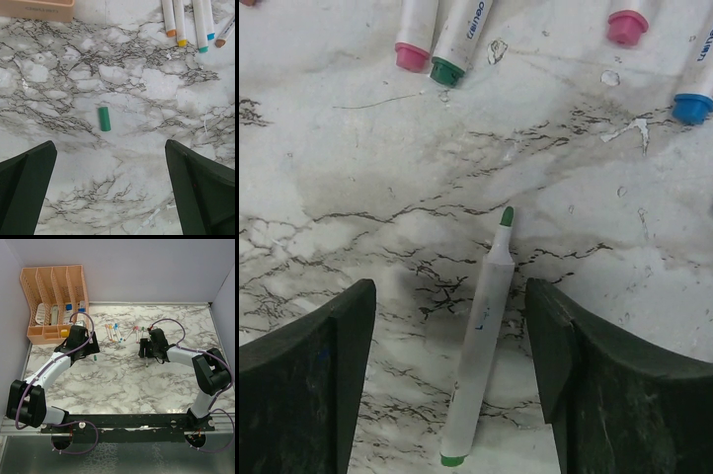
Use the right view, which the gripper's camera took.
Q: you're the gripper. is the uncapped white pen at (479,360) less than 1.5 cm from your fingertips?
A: No
